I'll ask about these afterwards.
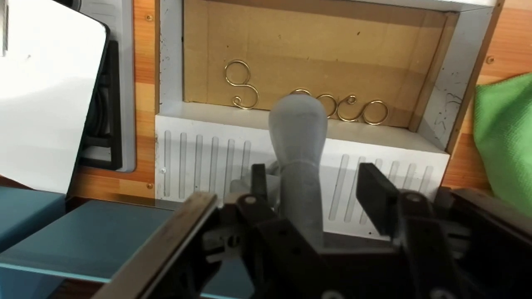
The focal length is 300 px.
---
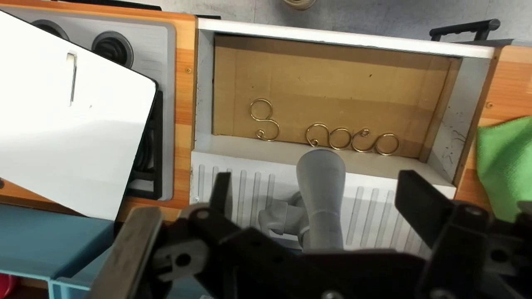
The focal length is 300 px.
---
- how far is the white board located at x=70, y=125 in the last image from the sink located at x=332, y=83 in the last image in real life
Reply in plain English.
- The real-world distance between the sink located at x=332, y=83 in the last image and the white board located at x=70, y=125 in the last image is approximately 338 mm.
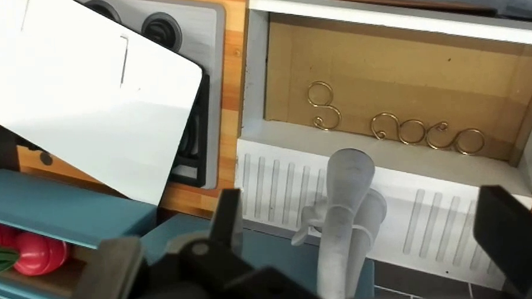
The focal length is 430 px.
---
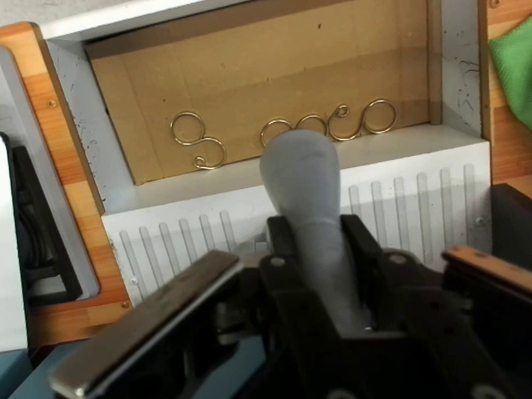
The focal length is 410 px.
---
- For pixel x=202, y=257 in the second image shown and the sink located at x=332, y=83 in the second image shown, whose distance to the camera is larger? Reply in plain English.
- Of pixel x=202, y=257 in the second image shown and the sink located at x=332, y=83 in the second image shown, the one sitting further away is the sink located at x=332, y=83 in the second image shown.
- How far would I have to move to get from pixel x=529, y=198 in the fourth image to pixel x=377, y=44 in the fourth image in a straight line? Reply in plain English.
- As the crow flies, pixel x=529, y=198 in the fourth image to pixel x=377, y=44 in the fourth image is 188 mm.
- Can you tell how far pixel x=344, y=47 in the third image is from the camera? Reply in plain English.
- The camera depth at pixel x=344, y=47 in the third image is 533 mm.
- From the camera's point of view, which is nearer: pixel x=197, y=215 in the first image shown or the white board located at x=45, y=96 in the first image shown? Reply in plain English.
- Weighing pixel x=197, y=215 in the first image shown against the white board located at x=45, y=96 in the first image shown for camera distance, the nearer is pixel x=197, y=215 in the first image shown.
